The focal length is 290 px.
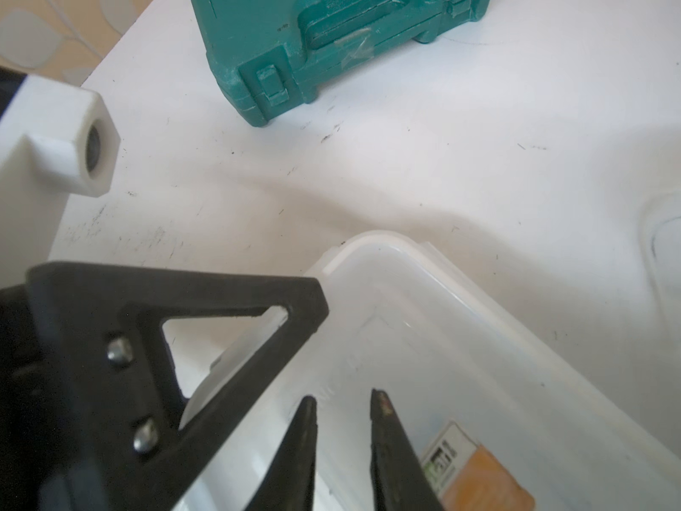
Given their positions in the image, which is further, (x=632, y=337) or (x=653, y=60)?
(x=653, y=60)

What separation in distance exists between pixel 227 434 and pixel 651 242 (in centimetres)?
24.8

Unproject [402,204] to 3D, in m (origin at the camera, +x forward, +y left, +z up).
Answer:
(0.208, -0.045, 0.035)

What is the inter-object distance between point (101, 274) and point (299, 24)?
235 mm

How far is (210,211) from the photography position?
9.17 inches

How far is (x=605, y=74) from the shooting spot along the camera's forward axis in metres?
0.221

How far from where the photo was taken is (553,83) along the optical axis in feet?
0.739

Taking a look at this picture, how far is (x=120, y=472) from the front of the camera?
0.064 metres

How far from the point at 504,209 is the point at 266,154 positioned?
18.9 centimetres

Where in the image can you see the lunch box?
(381, 236)

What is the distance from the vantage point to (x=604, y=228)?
0.182 meters

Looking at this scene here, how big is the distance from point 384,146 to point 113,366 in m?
0.212

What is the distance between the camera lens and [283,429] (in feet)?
0.558

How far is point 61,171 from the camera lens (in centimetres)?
8.3

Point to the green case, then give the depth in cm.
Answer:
[321,53], 22.8 cm

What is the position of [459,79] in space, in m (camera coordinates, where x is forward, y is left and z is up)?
(0.241, -0.101, 0.139)

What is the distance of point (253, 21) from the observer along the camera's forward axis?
0.228 m

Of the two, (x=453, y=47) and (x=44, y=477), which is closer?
(x=44, y=477)

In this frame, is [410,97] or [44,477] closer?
[44,477]
